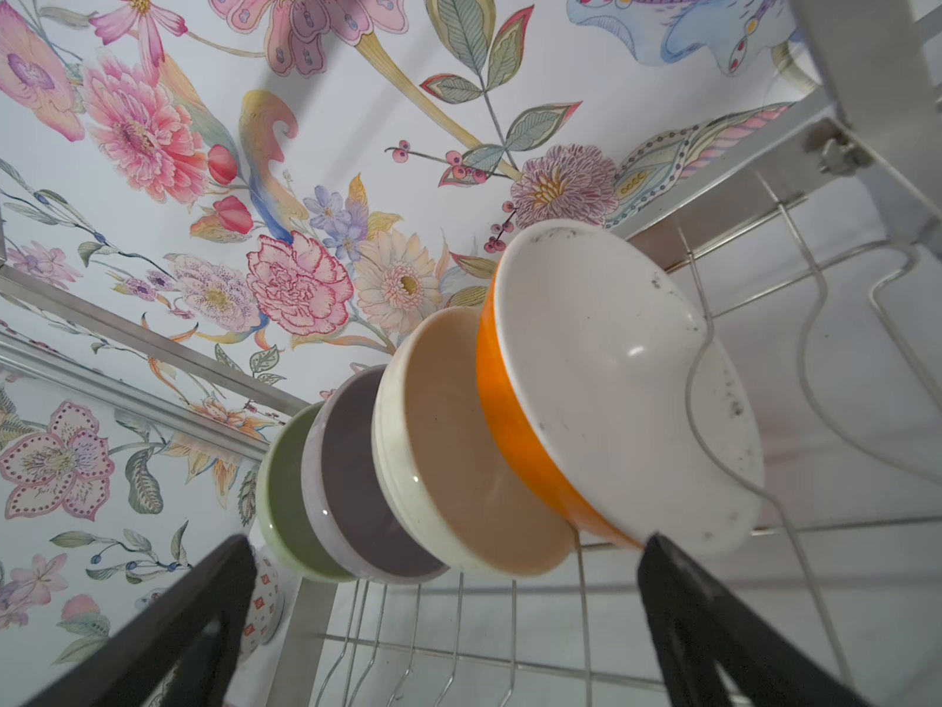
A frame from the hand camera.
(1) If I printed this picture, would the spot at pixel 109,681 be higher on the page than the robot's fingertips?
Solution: No.
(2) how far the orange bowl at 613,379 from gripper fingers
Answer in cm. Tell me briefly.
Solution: I'd put it at 10.4cm.
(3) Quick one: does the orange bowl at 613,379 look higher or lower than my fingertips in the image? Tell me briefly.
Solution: In the image, the orange bowl at 613,379 appears higher than the fingertips.
